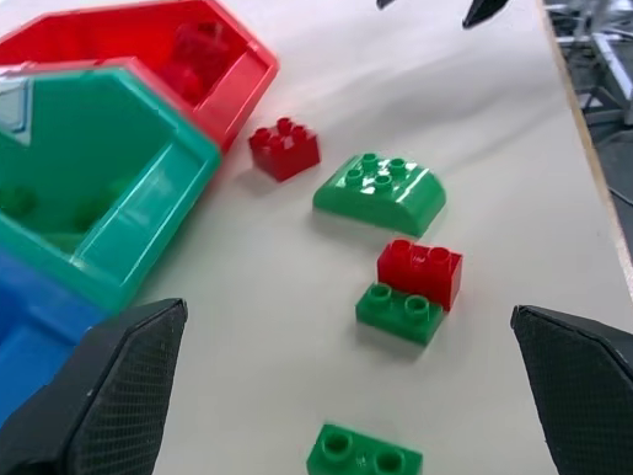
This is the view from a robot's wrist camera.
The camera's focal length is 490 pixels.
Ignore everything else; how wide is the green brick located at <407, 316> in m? 0.018
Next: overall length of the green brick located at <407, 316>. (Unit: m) 0.033
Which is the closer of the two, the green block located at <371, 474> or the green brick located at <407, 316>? green block
